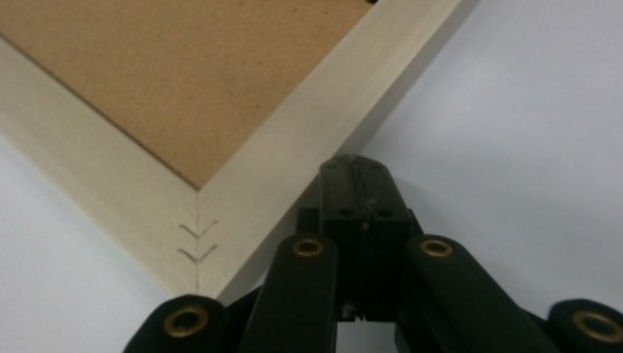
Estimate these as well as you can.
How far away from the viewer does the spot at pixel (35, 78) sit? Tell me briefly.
The spot at pixel (35, 78) sits about 17.5 cm away.

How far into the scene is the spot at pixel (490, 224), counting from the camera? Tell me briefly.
About 13.2 cm from the camera.

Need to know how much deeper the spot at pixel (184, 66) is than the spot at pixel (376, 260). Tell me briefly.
Looks like 9.6 cm.

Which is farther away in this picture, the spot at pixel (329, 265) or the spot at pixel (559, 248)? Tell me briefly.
The spot at pixel (559, 248) is the farther one.

